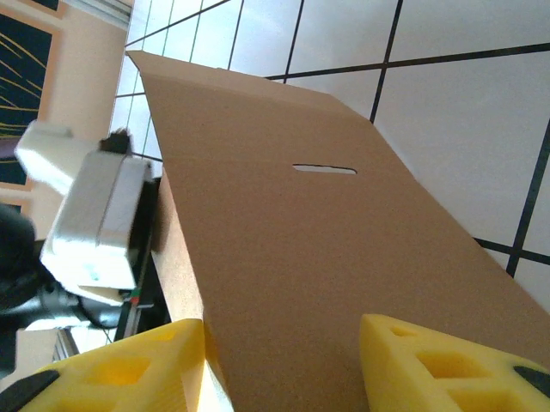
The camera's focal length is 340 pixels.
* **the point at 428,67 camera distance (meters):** 0.21
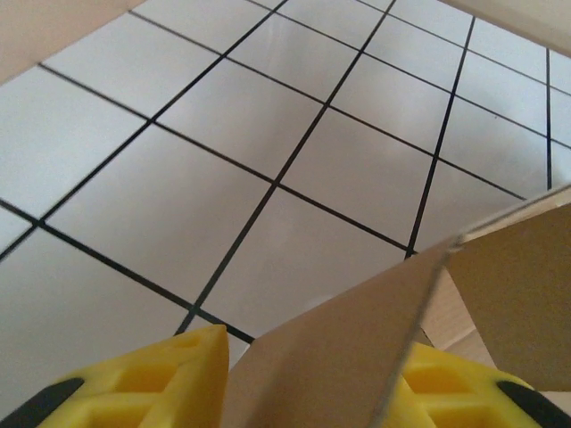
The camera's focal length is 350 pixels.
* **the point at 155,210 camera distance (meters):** 0.21
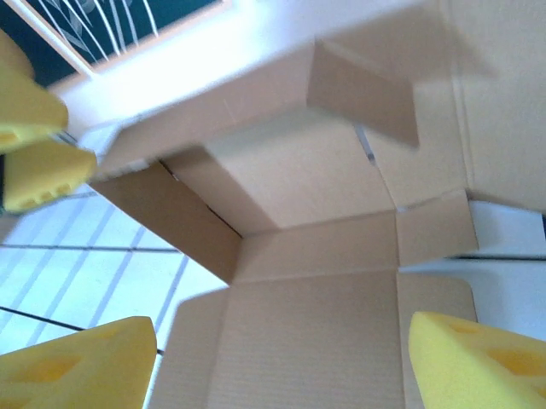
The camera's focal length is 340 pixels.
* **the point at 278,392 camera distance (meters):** 0.23
